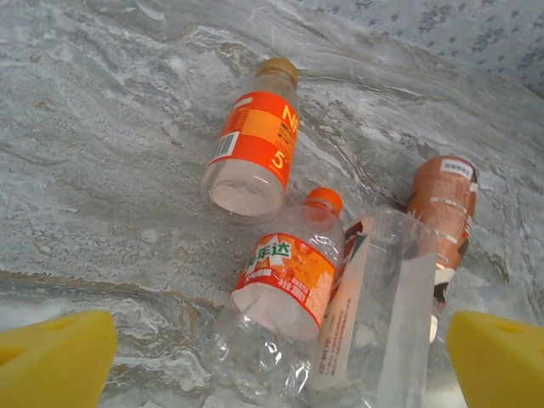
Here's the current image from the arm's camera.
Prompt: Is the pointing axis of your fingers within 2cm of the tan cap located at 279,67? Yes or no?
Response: no

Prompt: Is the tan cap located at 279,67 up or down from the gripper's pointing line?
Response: up

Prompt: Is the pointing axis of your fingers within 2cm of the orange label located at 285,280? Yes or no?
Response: no

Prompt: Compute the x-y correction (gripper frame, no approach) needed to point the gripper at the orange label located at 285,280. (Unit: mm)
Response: 3mm to the right, 52mm down

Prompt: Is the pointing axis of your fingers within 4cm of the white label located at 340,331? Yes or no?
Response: no

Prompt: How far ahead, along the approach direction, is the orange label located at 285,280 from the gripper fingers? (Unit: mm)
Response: ~88mm

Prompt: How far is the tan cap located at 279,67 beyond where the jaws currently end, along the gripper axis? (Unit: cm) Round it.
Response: ~25cm

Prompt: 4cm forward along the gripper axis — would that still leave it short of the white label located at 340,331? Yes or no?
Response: yes

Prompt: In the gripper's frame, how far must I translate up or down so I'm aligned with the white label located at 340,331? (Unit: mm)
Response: 87mm down

